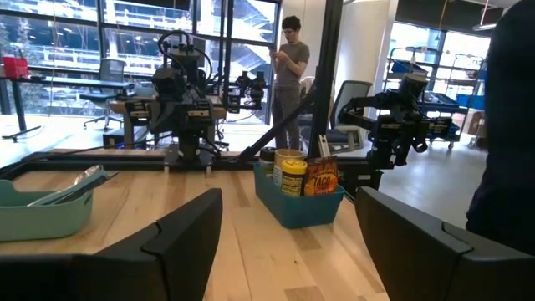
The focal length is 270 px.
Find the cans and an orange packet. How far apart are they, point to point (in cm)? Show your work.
Cans: pixel (292, 177), depth ≈ 47.6 cm
Orange packet: pixel (323, 177), depth ≈ 49.0 cm
Difference in the image plane ≈ 5.7 cm
Depth difference = 49.0 − 47.6 = 1.4 cm
Distance = √(difference in the image plane² + depth difference²) = √(5.7² + 1.4²) = 5.9 cm
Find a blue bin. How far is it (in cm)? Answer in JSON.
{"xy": [292, 209], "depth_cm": 46.7}
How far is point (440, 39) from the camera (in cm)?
466.4
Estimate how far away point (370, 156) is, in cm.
88.1
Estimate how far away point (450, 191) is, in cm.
290.9
